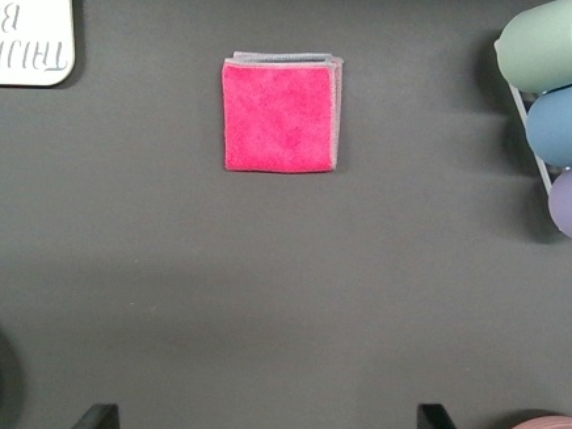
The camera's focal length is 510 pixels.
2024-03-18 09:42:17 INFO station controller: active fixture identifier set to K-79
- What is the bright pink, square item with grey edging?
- A folded cloth
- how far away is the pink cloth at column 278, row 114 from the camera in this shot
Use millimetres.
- 548 mm
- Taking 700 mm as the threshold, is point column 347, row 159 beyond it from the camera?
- no
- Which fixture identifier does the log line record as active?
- The active fixture identifier is K-79.
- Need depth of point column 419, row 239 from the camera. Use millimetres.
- 575 mm
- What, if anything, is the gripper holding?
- Nothing
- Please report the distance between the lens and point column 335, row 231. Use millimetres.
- 579 mm
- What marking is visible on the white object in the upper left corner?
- It bears dark grey lettering that appears upside down.
